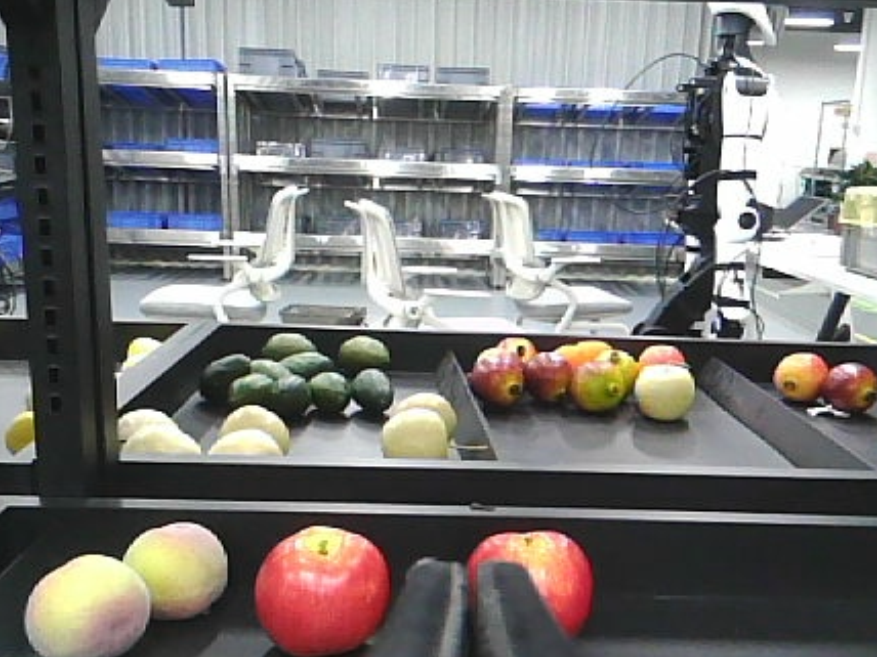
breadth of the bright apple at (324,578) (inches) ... 4
